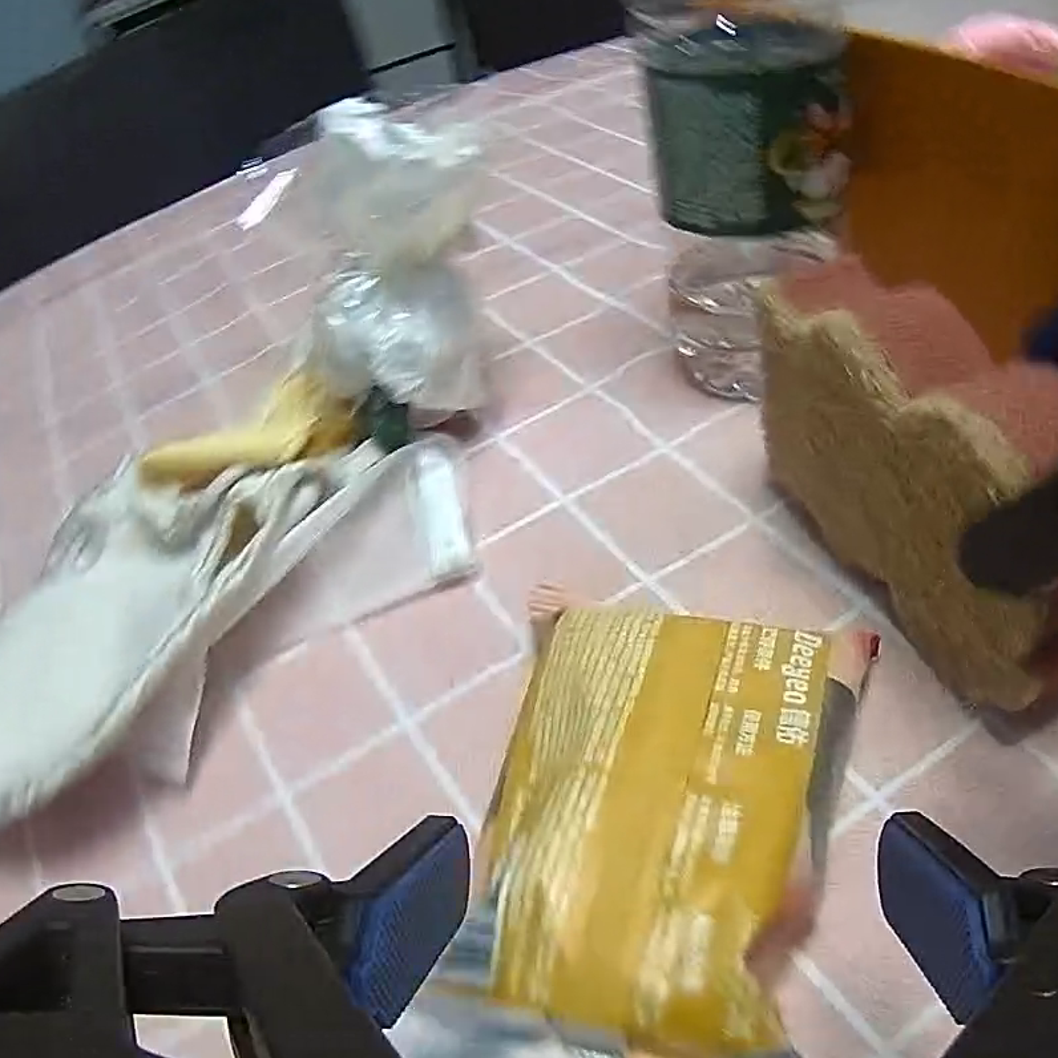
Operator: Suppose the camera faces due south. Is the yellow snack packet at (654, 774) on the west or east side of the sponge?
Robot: east
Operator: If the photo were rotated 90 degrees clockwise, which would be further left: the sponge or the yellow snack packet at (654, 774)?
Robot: the yellow snack packet
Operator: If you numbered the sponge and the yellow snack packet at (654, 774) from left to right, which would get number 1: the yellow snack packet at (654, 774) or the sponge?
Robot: the yellow snack packet
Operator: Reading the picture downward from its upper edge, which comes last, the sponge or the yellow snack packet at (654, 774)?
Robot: the yellow snack packet
